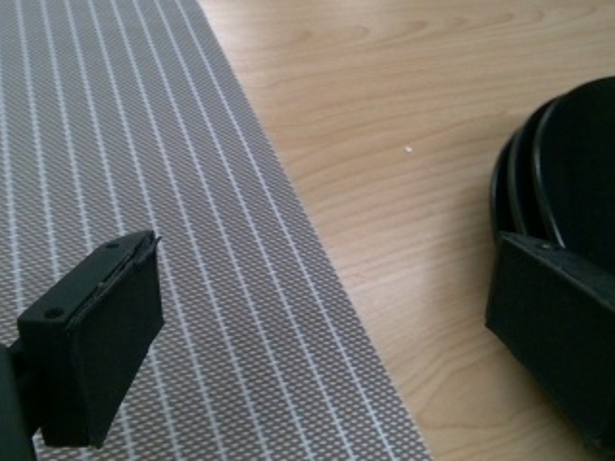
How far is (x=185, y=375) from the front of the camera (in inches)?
5.45

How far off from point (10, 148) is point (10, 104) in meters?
0.029

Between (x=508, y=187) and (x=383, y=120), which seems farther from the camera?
(x=383, y=120)

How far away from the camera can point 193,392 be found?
136mm

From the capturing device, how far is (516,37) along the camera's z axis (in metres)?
0.315

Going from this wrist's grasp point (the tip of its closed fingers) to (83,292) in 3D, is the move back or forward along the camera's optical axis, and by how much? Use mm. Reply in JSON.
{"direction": "back", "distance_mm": 46}

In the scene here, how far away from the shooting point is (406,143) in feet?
0.741

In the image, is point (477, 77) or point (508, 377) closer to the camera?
point (508, 377)

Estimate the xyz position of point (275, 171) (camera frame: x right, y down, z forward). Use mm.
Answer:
(-15, -28, 196)

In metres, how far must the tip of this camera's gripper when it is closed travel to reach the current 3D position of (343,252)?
0.066

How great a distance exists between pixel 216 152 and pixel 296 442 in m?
0.128

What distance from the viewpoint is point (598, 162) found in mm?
200

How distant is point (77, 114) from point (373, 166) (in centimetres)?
14.5

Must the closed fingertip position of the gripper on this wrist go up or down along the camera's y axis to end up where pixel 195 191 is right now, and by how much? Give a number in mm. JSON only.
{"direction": "up", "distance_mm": 25}

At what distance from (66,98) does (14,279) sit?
3.80 inches

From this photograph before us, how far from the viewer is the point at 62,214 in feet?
0.530

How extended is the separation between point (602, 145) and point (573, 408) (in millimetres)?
174

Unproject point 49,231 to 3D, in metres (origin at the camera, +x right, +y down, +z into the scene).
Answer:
(-0.100, 0.000, 0.156)

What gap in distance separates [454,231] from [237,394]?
0.122 meters

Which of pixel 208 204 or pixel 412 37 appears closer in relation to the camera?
pixel 208 204

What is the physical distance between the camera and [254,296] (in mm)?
159

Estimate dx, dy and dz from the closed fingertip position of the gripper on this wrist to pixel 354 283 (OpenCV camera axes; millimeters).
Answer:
(15, 14, 59)

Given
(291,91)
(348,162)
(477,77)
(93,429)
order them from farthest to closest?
1. (477,77)
2. (291,91)
3. (348,162)
4. (93,429)

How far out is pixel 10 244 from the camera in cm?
15.0

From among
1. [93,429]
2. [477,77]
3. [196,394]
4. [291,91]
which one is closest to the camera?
[93,429]

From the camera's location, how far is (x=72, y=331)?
62 millimetres

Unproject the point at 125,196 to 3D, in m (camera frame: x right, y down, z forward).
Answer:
(-0.077, -0.014, 0.172)
